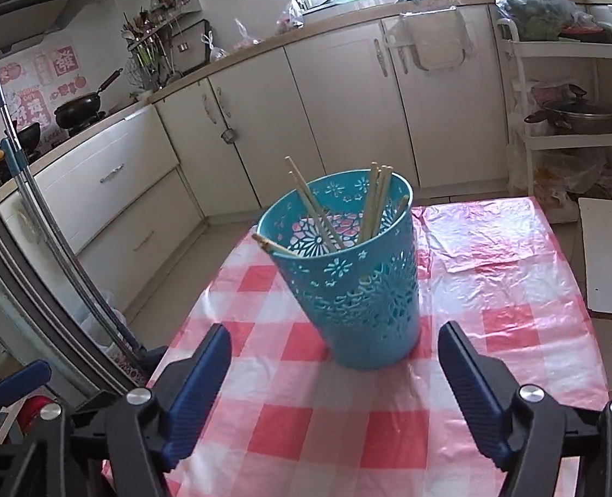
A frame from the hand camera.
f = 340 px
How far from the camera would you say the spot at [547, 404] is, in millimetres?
Approximately 63 mm.
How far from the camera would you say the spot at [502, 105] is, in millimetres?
Approximately 936 mm.
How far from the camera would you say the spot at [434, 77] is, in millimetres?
Approximately 965 mm.
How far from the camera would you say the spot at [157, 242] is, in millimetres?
Approximately 1456 mm.
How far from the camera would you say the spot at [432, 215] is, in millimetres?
Approximately 480 mm.
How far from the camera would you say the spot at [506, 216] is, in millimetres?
Approximately 414 mm.
